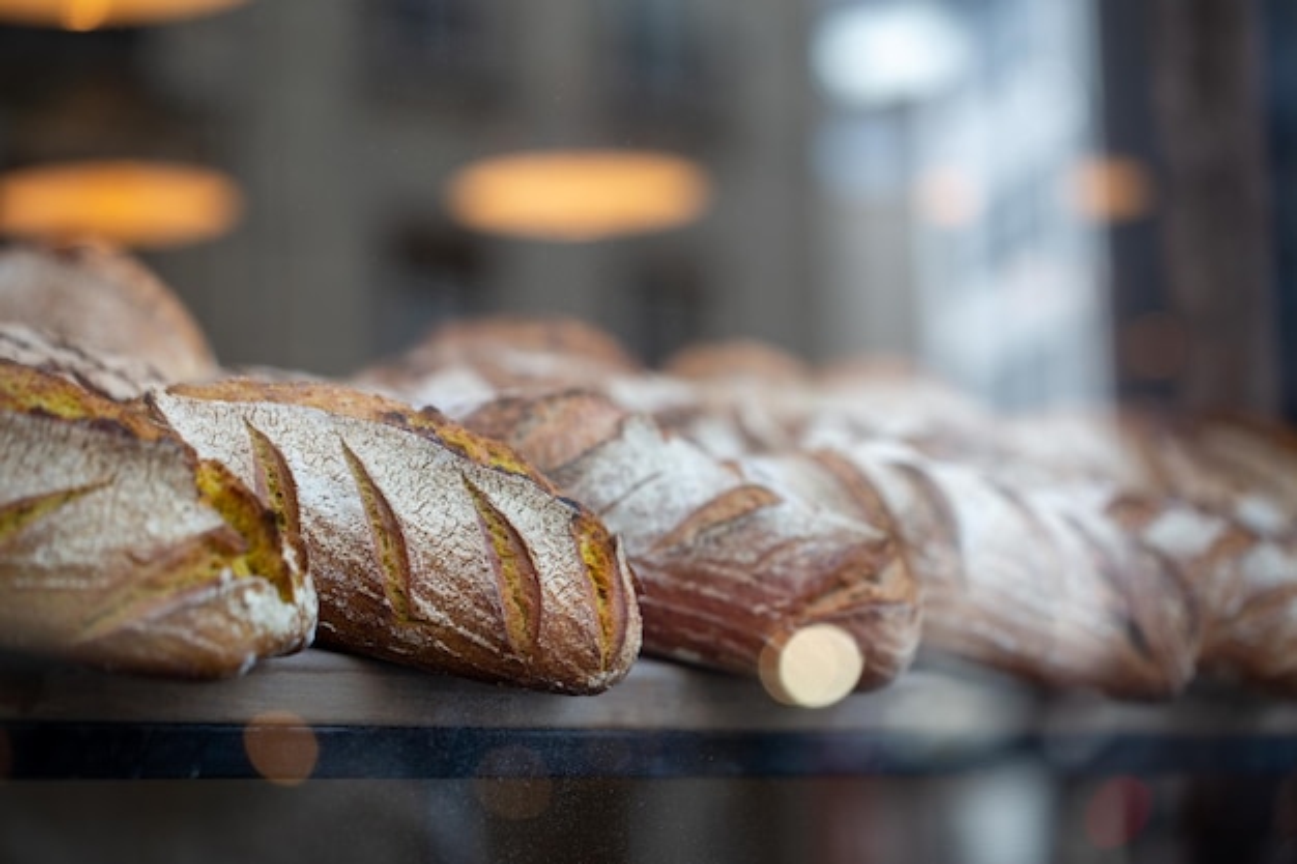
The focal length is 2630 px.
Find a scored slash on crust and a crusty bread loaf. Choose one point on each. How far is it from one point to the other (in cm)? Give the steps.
Scored slash on crust: pixel (510, 572), depth ~ 90.0 cm
Crusty bread loaf: pixel (425, 533), depth ~ 89.1 cm
Gap in the image plane ~ 3.1 cm
Depth gap = 90.0 - 89.1 = 0.9 cm
Total distance = sqrt(gap in the image plane**2 + depth gap**2) = sqrt(3.1**2 + 0.9**2) = 3.2 cm
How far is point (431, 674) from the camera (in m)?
0.895
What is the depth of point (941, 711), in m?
1.080
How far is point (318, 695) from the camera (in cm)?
86.3
